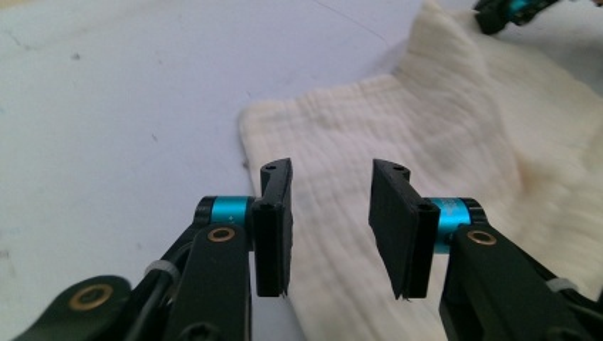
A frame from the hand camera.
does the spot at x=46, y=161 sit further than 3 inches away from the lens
yes
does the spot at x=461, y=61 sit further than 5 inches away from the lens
yes
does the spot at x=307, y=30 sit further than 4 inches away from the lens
yes
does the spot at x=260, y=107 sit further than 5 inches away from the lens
yes
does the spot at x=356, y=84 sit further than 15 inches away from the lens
no
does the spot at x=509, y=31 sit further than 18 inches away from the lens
no
